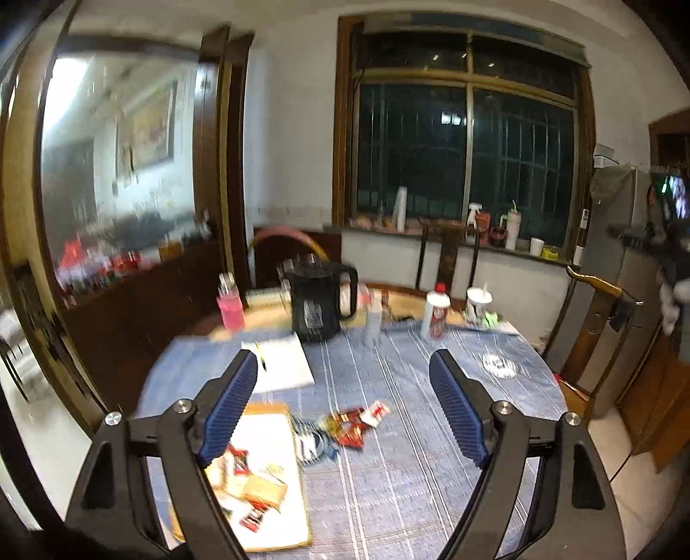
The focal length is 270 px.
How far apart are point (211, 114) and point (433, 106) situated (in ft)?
4.843

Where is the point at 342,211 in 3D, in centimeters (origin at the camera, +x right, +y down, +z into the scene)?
(0.4, -50.6, 179.9)

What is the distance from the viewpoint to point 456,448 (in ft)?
1.432

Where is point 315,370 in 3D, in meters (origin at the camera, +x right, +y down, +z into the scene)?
(-0.071, 0.227, 0.669)

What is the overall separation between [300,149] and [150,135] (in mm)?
1073

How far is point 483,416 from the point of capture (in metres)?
0.066

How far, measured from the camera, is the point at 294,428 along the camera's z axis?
492 mm

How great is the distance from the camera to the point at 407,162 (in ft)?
5.294

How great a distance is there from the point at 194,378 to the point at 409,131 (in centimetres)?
179.2

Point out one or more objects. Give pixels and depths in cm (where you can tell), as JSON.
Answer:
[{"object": "wooden-rimmed white tray", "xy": [298, 495], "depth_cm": 34.7}, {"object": "pink bottle", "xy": [230, 310], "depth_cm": 82.0}, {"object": "clear dish", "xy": [499, 366]}, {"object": "white notepad", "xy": [280, 362], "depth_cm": 68.0}, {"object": "red-capped bottle", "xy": [435, 312], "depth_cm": 75.0}, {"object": "white cup", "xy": [477, 303], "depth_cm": 77.3}]

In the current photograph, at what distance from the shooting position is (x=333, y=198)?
178.7cm

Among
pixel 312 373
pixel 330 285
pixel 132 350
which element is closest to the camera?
pixel 312 373

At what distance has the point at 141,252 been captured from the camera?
1252 mm

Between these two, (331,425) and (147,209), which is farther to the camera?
(147,209)

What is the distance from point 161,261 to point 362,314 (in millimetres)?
1185

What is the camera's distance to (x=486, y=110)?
4.160 feet

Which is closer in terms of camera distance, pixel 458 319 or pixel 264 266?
pixel 458 319

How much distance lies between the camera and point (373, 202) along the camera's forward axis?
179.7cm
